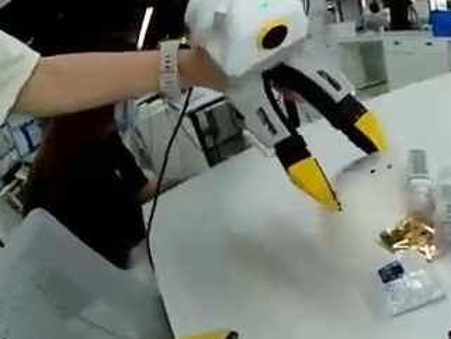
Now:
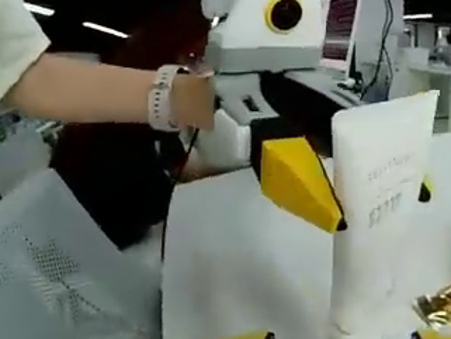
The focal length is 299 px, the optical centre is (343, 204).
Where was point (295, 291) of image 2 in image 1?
[275, 256]
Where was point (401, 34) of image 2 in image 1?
[325, 12]
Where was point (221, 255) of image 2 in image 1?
[204, 246]
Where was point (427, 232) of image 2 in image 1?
[376, 177]
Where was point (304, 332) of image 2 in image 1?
[290, 285]
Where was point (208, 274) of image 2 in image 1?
[197, 265]
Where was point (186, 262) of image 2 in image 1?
[175, 261]
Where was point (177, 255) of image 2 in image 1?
[166, 258]
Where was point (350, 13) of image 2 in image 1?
hidden
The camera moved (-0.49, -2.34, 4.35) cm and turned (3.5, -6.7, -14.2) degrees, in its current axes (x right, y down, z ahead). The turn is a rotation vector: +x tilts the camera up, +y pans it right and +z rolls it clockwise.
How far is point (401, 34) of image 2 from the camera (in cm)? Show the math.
Match in image 1: (325, 12)
Lens distortion: too large to triangulate
Estimated depth ≈ 378.7 cm
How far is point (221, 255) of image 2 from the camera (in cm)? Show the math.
Match in image 1: (204, 246)
Lens distortion: too large to triangulate
Estimated depth ≈ 31.8 cm
